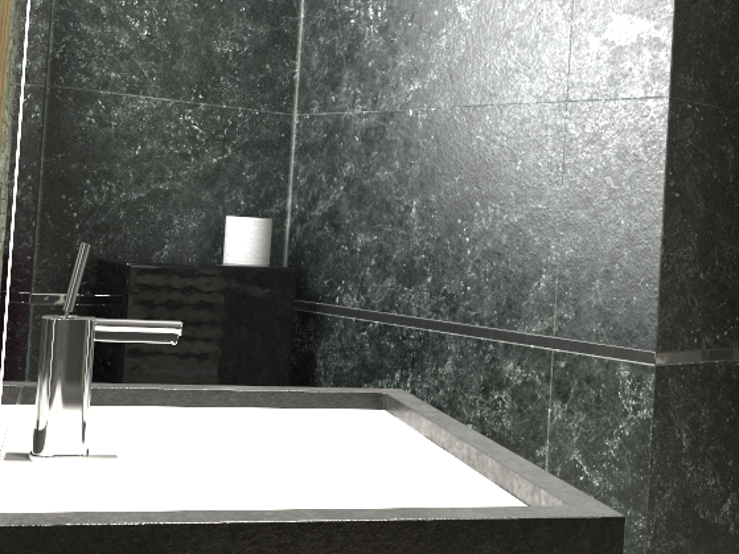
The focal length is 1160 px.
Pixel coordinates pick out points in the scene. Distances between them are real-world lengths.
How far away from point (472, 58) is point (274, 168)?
800 millimetres

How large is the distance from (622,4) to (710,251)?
0.59 m

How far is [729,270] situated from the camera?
262 cm

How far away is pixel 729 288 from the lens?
8.63 ft

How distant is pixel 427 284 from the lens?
300 centimetres

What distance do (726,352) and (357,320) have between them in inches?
40.6

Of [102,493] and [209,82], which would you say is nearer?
[102,493]

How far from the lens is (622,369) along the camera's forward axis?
8.29 ft

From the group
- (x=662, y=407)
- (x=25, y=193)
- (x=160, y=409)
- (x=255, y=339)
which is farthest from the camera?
(x=255, y=339)

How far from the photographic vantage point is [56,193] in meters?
3.10

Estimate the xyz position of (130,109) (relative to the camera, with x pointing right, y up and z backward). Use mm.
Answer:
(-654, 462, -3188)

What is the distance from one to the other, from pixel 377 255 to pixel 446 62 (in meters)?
0.56

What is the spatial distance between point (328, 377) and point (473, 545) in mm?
2258

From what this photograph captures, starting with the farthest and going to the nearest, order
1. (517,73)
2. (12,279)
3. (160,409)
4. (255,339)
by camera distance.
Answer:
1. (255,339)
2. (517,73)
3. (160,409)
4. (12,279)

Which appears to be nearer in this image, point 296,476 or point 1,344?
point 1,344

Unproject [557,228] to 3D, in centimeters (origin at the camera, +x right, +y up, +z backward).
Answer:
(44, 11, -267)

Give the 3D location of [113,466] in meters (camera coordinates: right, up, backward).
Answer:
(-0.28, -0.21, -1.32)

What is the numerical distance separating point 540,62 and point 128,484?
58.5 inches

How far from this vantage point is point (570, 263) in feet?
8.66

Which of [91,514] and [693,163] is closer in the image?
[91,514]

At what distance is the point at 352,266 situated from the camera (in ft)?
10.6

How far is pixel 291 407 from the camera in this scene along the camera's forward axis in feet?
5.85

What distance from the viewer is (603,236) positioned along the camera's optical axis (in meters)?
2.57
